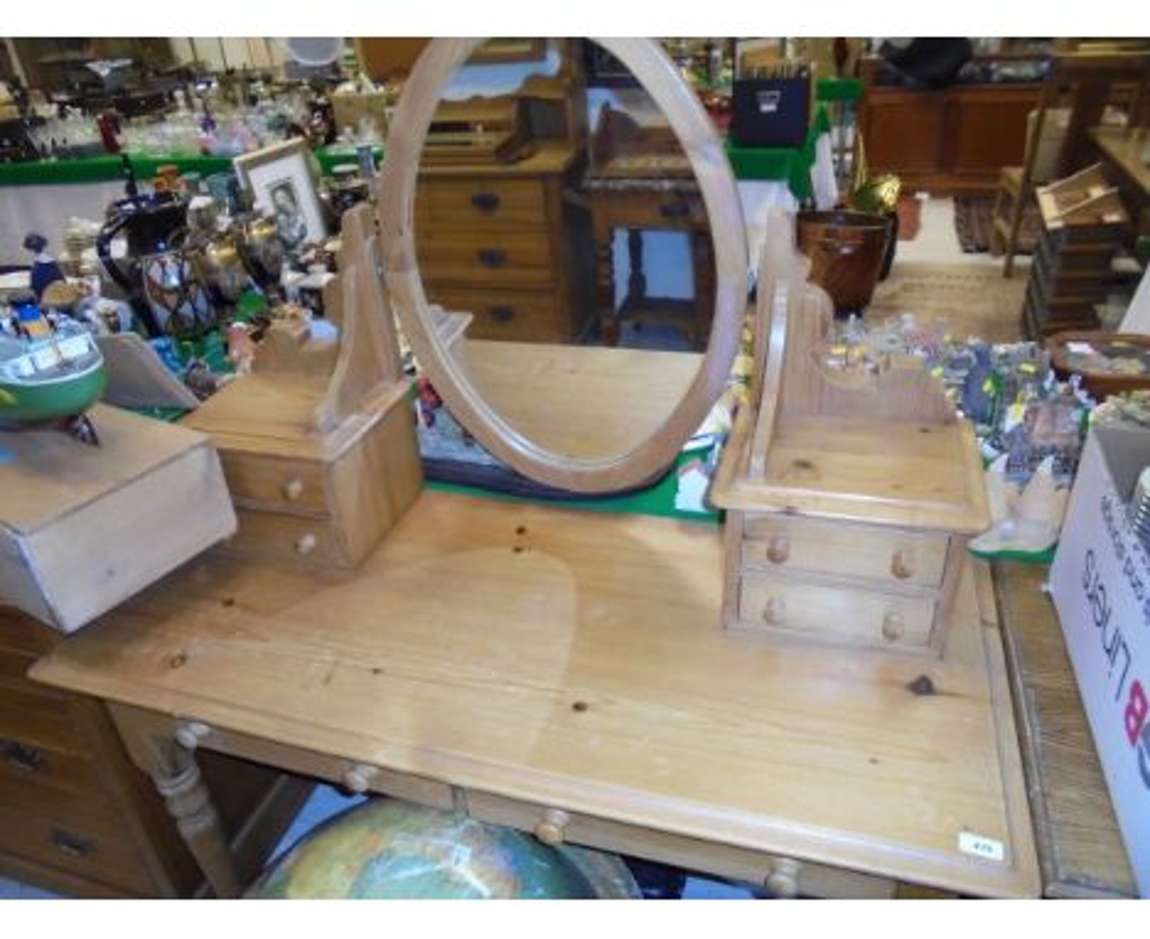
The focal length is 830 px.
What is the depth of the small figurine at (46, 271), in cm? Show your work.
Edge pixels: (29, 233), (48, 288)
Actual size ≈ 8.7 cm
Size in pixels = √((48 - 29)² + (288 - 233)²) = 58 px
Depth = focal length × actual size / size in pixels = 830 × 8.7 / 58 = 124.5 cm
